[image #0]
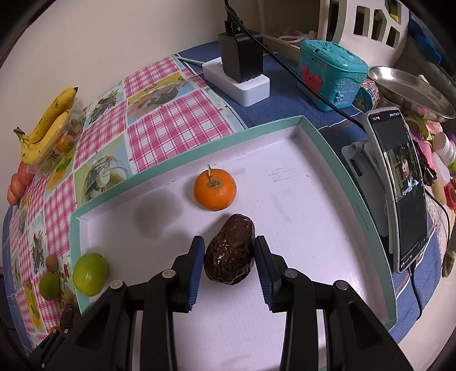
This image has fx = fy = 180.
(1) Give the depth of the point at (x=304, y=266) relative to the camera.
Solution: Approx. 126 millimeters.
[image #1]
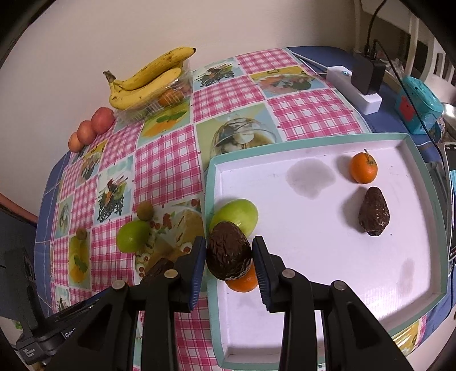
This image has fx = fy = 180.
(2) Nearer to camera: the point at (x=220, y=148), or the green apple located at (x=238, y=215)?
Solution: The green apple located at (x=238, y=215).
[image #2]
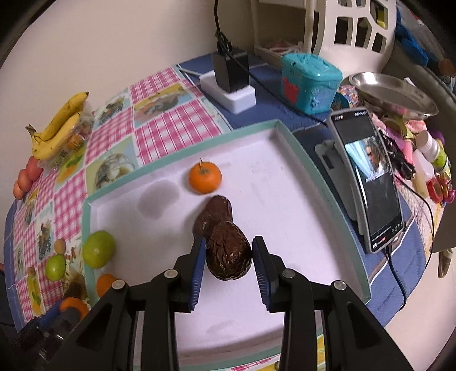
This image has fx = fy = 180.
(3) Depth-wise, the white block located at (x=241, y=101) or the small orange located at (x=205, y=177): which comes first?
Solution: The small orange.
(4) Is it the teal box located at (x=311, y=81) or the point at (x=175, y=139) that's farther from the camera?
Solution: The point at (x=175, y=139).
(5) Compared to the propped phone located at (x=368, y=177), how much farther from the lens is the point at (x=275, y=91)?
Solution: Approx. 125 millimeters.
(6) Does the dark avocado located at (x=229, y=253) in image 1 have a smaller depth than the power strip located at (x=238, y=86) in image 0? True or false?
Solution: True.
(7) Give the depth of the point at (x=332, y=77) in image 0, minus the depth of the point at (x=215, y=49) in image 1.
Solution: -185 millimeters.
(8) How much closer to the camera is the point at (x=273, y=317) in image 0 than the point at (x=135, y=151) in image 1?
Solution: 167 millimeters.
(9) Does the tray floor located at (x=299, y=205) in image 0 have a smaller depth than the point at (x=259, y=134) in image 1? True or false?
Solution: True.
